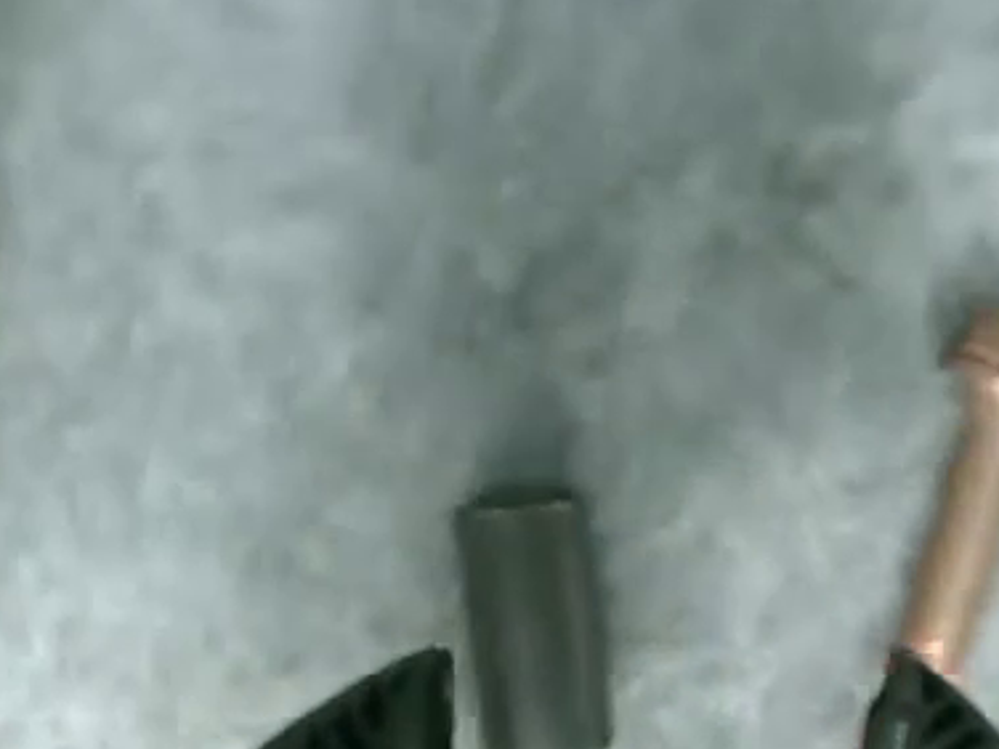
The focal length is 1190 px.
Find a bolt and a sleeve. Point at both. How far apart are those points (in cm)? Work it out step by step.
Bolt: at (989, 490), depth ≈ 15.3 cm
Sleeve: at (535, 622), depth ≈ 14.7 cm
Gap in the image plane ≈ 6.0 cm
Depth gap = 15.3 − 14.7 = 0.6 cm
Distance = √(gap in the image plane² + depth gap²) = √(6.0² + 0.6²) = 6.0 cm
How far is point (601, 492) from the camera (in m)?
0.155
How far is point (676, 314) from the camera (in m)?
0.152
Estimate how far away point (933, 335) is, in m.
0.153
